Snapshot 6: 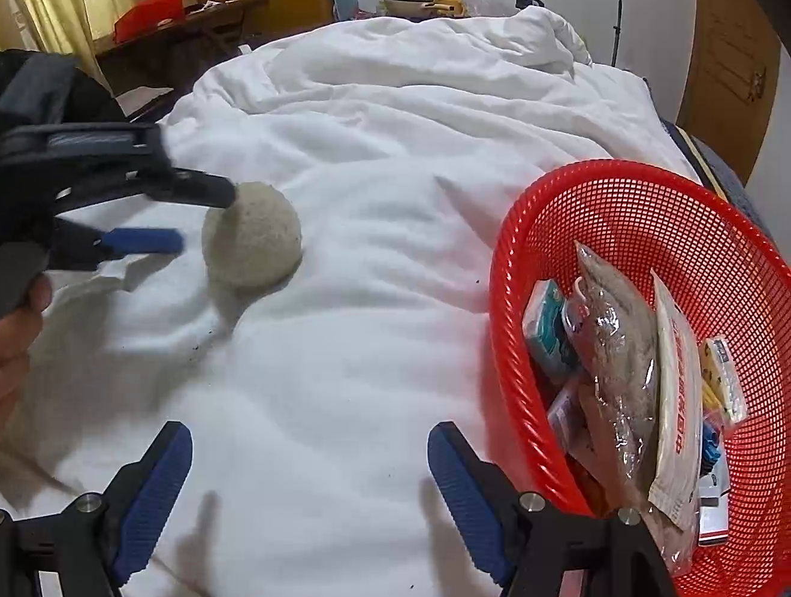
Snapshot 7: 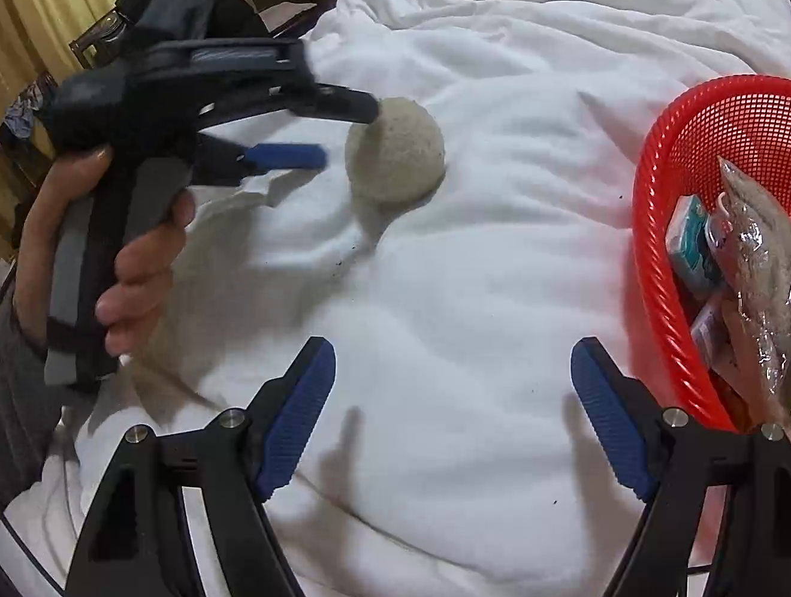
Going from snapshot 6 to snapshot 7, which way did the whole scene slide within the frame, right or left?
right

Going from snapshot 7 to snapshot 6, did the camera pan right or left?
right

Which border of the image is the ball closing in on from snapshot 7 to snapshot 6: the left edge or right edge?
left edge

